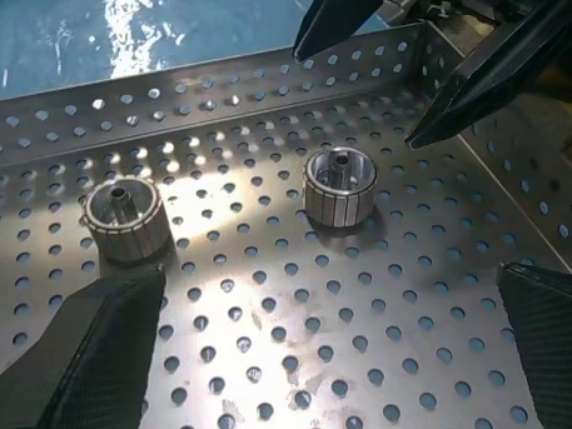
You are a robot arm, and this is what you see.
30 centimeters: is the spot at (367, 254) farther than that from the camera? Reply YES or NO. NO.
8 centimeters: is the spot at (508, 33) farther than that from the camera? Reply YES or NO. YES.
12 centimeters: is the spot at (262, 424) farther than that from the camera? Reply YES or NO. YES.
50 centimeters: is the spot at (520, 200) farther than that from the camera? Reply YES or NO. NO.
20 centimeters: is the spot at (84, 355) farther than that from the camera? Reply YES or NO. NO.
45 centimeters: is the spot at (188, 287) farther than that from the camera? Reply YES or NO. NO.
